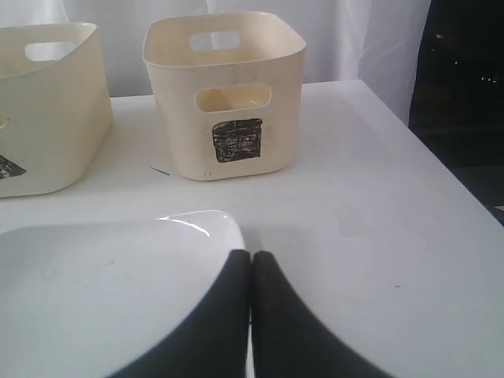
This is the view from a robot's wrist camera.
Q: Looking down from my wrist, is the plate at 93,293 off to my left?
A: yep
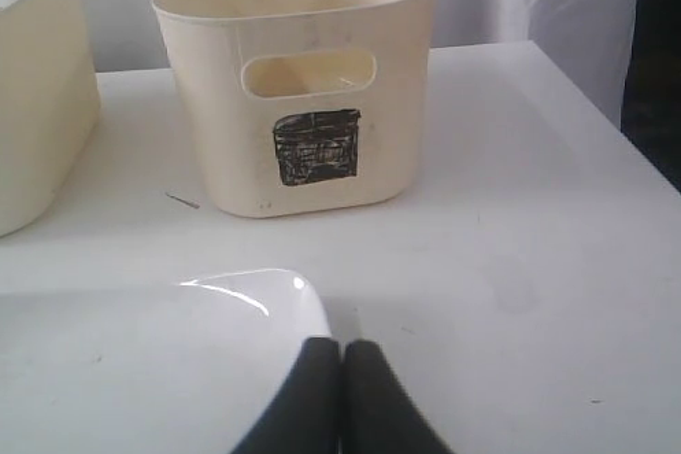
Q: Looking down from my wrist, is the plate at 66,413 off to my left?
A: yep
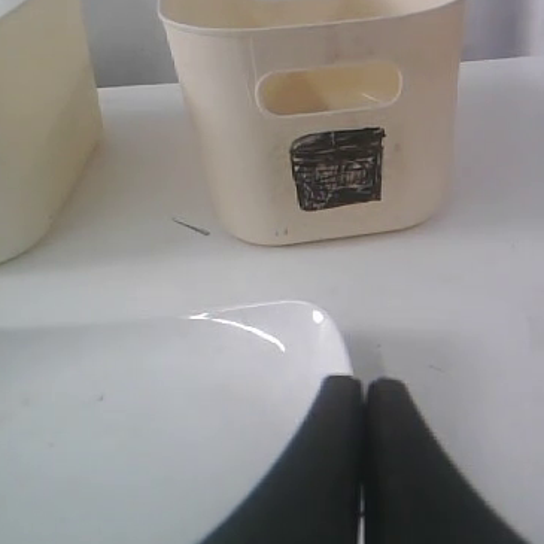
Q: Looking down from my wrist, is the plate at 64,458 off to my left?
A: yep
